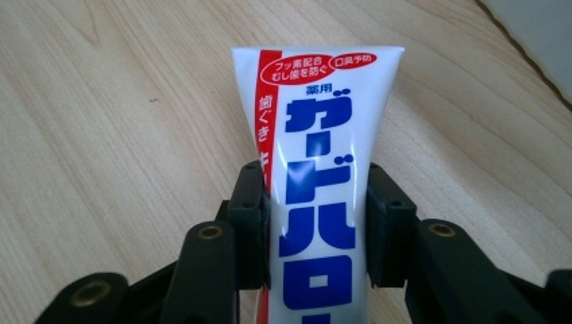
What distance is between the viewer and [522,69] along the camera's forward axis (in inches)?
4.96

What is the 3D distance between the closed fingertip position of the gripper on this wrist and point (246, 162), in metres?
0.028

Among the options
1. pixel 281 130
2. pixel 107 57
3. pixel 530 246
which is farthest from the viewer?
pixel 107 57

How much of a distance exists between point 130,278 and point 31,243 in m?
0.045

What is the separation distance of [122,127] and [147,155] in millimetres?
18

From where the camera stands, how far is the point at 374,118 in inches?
3.18

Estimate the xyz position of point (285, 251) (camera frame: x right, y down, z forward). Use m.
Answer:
(0.000, 0.024, 0.078)

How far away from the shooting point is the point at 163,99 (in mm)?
130

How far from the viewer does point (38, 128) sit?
130 millimetres

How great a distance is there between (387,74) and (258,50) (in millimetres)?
38

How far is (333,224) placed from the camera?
0.078 meters

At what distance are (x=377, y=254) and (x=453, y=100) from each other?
8.6 centimetres

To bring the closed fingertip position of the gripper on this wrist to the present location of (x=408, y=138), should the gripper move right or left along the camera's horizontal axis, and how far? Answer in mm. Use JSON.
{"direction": "right", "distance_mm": 43}

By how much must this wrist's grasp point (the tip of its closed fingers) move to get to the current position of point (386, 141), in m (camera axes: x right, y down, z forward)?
(0.034, -0.015, 0.011)

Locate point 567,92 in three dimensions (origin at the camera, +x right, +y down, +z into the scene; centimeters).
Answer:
(11.4, -2.8, 11.8)

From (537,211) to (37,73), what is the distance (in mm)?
225

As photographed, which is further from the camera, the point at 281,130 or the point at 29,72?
the point at 29,72

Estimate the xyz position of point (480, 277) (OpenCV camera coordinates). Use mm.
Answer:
(36, 21, 53)

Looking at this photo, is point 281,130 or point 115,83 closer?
point 281,130

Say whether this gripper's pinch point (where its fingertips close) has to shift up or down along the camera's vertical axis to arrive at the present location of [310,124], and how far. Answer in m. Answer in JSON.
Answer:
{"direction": "up", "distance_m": 0.017}

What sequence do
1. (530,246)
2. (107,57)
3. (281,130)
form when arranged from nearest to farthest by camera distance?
(281,130) → (530,246) → (107,57)

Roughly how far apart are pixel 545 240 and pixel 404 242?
0.273 ft

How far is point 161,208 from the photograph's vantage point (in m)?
0.121

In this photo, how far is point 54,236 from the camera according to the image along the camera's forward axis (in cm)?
12.1

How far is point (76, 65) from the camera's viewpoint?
0.444 feet

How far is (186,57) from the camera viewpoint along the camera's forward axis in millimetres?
134

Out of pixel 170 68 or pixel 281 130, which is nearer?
pixel 281 130
